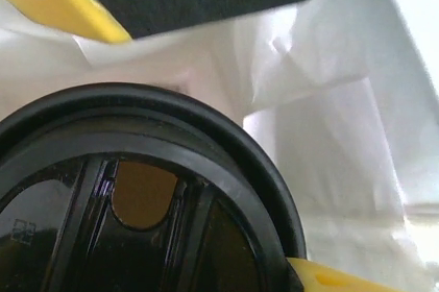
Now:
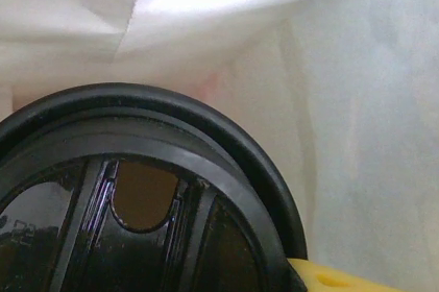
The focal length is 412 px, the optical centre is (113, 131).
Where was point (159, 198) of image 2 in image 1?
moved
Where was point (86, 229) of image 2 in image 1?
moved
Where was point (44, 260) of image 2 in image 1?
moved
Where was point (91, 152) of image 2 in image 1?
moved
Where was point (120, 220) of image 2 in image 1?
moved
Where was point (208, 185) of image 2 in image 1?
moved
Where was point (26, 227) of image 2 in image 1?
moved
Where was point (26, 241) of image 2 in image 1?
moved
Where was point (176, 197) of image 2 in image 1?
moved
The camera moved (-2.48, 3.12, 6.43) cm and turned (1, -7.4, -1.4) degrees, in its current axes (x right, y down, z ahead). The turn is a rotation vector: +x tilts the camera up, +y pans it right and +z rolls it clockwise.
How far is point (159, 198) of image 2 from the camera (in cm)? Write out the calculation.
Match in image 1: it moved, so can't triangulate
Depth ≈ 8.6 cm
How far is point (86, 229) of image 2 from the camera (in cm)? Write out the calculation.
Match in image 1: it moved, so can't triangulate
Depth ≈ 8.5 cm
